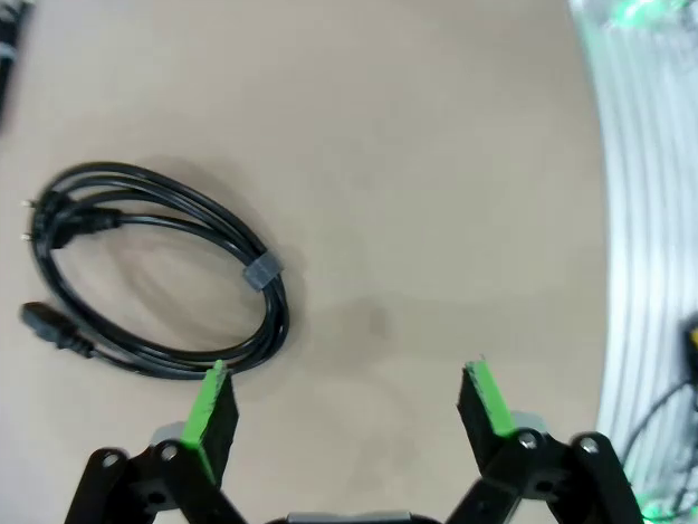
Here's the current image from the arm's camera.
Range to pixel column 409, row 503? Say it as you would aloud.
Twenty-three centimetres
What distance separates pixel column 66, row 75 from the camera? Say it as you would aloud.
Twenty-two centimetres
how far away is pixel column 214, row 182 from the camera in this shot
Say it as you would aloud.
Twenty-two centimetres
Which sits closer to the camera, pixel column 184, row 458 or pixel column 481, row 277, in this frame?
Pixel column 184, row 458
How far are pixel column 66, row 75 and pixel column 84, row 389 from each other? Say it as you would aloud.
Twenty-two centimetres
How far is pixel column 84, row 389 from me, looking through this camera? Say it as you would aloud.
Twenty-three centimetres
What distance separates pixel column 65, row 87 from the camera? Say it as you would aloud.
Twenty-two centimetres
